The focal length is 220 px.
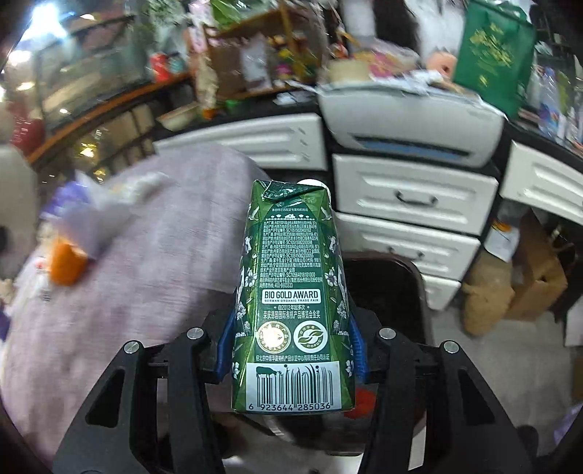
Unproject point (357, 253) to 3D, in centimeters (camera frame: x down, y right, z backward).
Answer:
(3.0, 11.1, -37.2)

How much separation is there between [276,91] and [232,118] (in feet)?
0.638

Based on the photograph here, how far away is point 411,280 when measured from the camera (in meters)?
0.313

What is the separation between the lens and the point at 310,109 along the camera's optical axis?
47.9cm

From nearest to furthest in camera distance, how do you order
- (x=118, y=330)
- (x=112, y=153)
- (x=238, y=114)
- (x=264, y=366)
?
(x=264, y=366), (x=118, y=330), (x=238, y=114), (x=112, y=153)

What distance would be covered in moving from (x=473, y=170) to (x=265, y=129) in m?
0.543

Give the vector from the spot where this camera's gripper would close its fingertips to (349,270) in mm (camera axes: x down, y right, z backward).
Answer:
(24, 100, -254)

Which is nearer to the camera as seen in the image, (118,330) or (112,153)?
(118,330)

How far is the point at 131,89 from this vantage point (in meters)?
0.681

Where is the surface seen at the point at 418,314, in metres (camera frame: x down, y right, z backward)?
(0.113, 0.180, -0.270)

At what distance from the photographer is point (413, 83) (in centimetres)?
33.5

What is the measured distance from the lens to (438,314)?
0.731m

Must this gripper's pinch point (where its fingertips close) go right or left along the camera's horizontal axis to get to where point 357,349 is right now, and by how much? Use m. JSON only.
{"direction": "right", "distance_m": 0.023}

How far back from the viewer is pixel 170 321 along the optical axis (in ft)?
0.423

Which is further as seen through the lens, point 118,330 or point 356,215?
point 356,215

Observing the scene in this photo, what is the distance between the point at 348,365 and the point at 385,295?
35.6 cm

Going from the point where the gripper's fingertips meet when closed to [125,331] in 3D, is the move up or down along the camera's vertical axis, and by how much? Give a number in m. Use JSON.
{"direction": "down", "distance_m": 0.036}

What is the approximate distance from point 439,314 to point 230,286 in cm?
89.9

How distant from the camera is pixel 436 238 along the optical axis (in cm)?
52.6

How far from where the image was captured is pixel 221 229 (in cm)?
19.7

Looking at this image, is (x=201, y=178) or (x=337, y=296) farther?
(x=201, y=178)

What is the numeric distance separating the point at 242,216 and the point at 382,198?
44.7cm

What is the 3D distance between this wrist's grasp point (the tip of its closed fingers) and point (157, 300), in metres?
0.106

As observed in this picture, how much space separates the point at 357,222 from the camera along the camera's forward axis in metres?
0.625

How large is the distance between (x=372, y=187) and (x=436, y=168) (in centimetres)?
17.6

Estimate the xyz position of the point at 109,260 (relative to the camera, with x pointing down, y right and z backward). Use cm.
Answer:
(2.9, -21.8, -19.9)

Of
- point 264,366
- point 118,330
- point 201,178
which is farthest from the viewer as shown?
point 201,178
